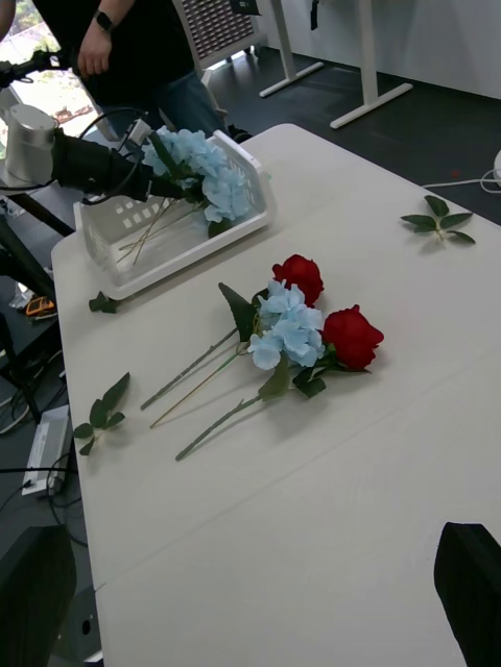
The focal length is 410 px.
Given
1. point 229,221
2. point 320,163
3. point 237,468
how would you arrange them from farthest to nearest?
point 320,163
point 229,221
point 237,468

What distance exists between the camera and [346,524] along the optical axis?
42.3cm

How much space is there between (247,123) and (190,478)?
10.220ft

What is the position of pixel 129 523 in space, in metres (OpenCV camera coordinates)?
(-0.141, 0.231, 0.498)

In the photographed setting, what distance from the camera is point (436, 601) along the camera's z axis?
1.181ft

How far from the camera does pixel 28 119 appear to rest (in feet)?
2.047

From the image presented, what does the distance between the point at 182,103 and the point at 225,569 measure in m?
1.382

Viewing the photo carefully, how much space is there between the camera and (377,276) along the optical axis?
63.7 centimetres

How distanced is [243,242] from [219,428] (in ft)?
1.332

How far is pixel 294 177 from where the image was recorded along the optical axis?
91.0 centimetres

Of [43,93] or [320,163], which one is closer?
[320,163]

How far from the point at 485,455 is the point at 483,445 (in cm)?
1.2

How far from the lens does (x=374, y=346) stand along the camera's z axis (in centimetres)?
51.5

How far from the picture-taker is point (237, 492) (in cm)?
48.1

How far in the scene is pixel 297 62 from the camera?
11.617 feet

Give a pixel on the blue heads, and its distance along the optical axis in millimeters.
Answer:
(205, 172), 778 millimeters

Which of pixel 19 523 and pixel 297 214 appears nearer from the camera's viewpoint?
pixel 297 214

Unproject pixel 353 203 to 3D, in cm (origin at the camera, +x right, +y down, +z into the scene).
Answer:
(20.5, -25.0, 77.7)
